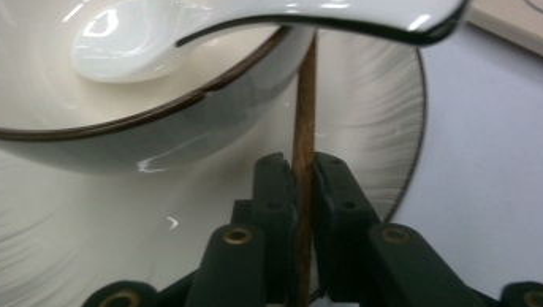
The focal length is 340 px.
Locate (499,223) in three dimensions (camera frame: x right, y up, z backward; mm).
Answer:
(84, -26, -127)

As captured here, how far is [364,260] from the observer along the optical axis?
0.07 metres

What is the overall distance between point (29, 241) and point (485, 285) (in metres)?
0.16

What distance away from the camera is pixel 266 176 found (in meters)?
0.09

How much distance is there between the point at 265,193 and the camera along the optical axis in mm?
83

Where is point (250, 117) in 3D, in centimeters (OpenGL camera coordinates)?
(-0.5, 0.9, -9.1)

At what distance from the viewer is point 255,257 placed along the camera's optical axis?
6.3 centimetres

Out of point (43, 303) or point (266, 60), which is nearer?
point (266, 60)

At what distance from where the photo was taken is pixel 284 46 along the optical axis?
0.08 metres

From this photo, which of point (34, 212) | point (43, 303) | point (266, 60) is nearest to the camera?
point (266, 60)

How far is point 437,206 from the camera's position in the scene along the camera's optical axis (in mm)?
130

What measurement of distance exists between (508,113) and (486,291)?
75 millimetres

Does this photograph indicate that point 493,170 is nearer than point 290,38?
No

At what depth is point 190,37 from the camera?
0.09 metres

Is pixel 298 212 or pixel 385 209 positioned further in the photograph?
pixel 385 209

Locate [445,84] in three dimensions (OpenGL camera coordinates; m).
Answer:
(0.076, 0.030, -0.152)

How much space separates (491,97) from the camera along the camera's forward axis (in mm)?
148

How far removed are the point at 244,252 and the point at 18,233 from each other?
102 millimetres

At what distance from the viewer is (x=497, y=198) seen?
0.428ft

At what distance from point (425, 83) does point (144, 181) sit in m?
0.11

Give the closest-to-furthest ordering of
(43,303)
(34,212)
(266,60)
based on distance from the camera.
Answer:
1. (266,60)
2. (43,303)
3. (34,212)

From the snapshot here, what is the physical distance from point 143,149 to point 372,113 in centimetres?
8.7

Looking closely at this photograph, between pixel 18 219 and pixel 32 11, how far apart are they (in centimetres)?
7.4
